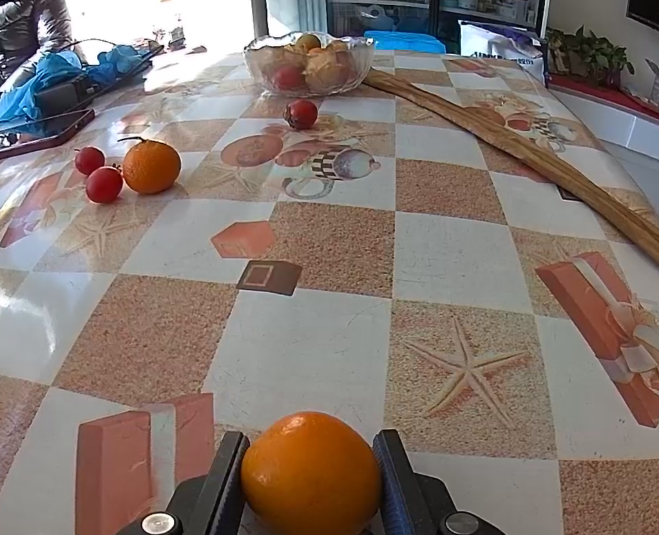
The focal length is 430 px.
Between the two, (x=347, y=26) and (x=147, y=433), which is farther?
(x=347, y=26)

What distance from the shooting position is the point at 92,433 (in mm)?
123

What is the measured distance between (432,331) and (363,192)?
10.3 cm

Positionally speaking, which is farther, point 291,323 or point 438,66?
point 438,66

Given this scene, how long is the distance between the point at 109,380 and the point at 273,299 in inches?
2.88

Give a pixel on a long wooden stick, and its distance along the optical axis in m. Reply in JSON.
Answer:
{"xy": [584, 194], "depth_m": 0.230}

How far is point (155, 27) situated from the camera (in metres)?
1.080

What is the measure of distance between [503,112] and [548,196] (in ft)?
0.485

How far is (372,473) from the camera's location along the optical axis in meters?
0.092

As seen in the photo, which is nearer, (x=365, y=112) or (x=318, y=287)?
(x=318, y=287)

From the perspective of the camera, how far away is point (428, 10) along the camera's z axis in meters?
1.534

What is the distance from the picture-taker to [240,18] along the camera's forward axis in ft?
4.375

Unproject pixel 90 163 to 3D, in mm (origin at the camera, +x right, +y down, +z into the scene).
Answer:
(-167, -80, 262)

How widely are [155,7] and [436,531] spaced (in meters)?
1.388

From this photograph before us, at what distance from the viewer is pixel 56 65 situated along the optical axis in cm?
40.0

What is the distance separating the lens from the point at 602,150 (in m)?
0.298

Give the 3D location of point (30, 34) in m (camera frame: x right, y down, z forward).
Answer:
(-0.952, -0.825, 0.994)

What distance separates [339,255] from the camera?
0.193m
